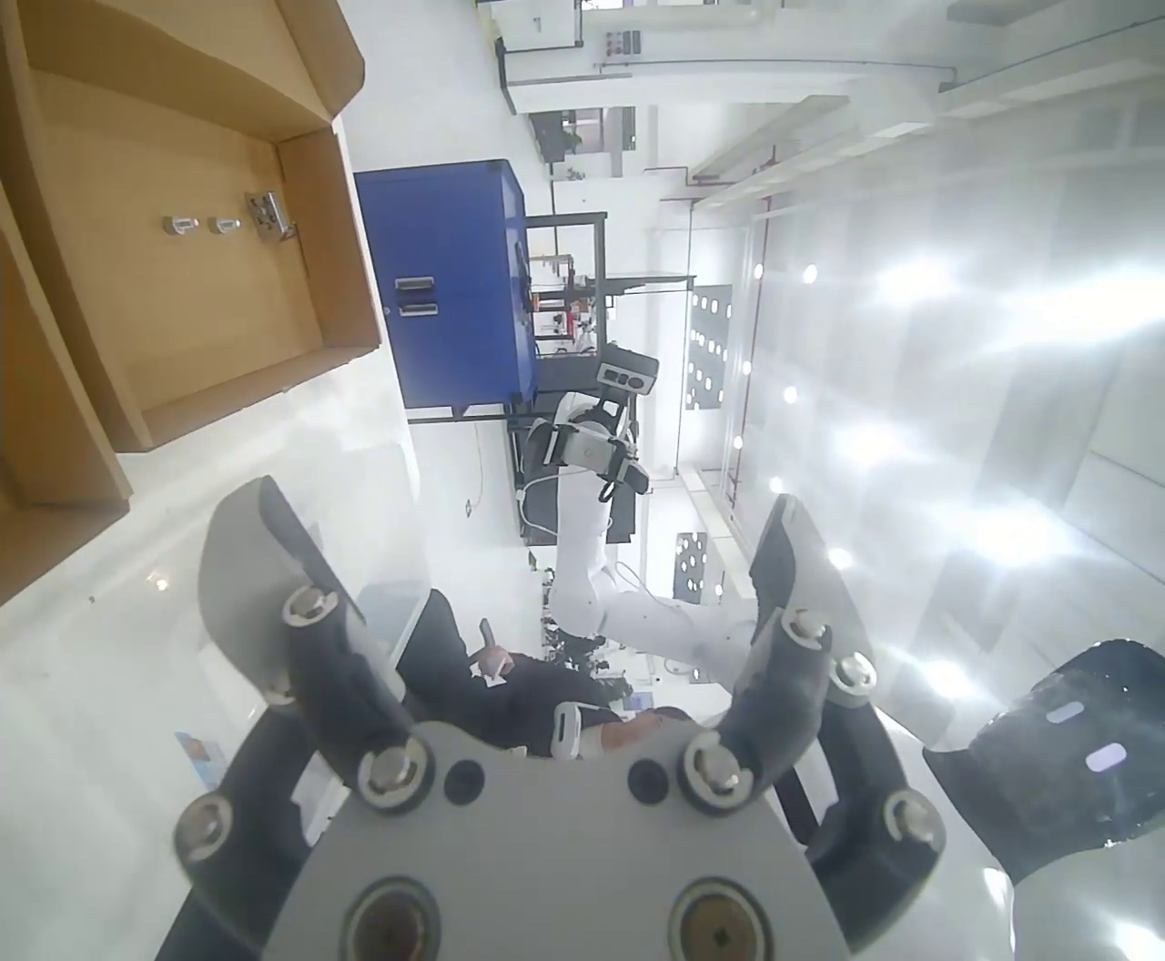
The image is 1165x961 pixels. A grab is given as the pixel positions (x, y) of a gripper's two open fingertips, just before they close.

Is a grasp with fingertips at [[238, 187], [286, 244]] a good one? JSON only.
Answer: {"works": true}

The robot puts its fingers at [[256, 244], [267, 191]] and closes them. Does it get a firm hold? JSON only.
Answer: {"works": true}

